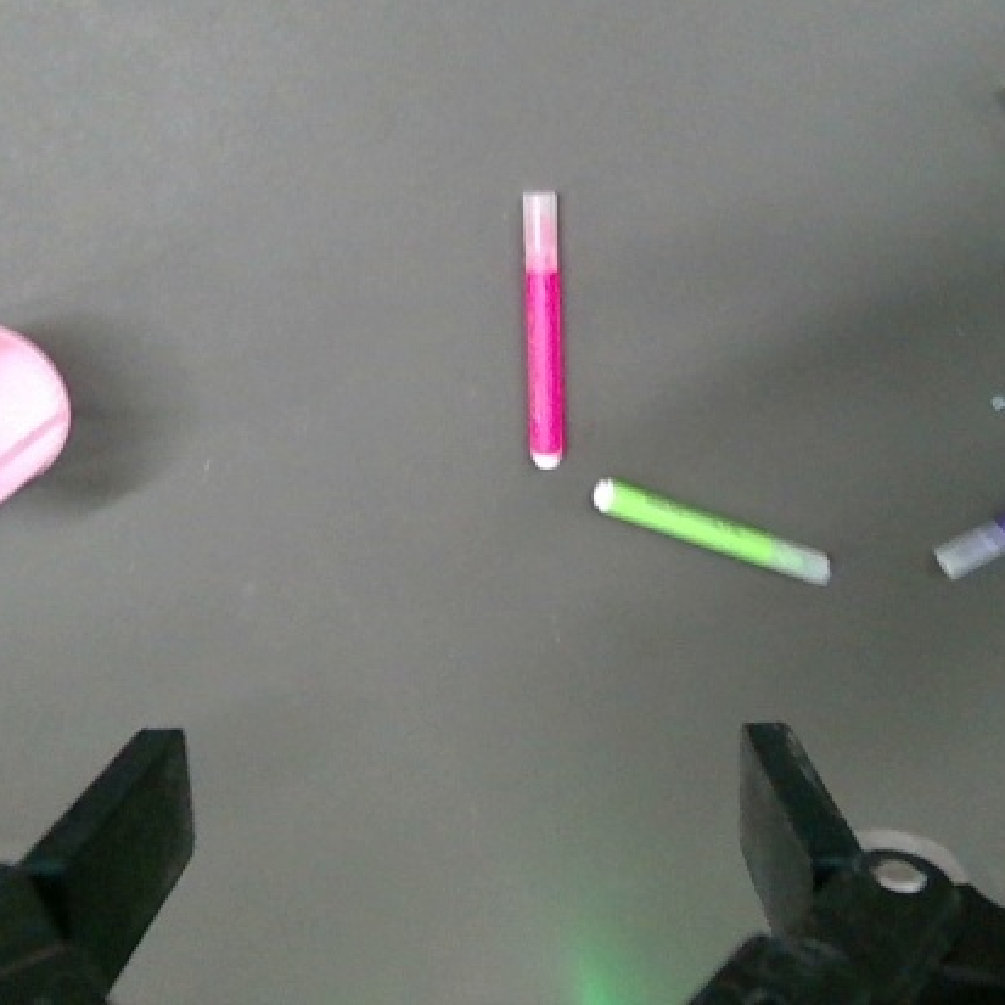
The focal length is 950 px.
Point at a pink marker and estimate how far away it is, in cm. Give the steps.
Pixel: (539, 203)
Opposite edges: (540, 193), (547, 467)
Apparent span = √((547 − 540)² + (467 − 193)²) = 274 px
Actual span ≈ 13.4 cm
Depth = focal length × actual span ÷ apparent span = 950 × 13.4 ÷ 274 = 46.5 cm
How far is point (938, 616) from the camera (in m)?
0.522
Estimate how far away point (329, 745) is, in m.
0.523
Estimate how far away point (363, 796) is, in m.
0.535
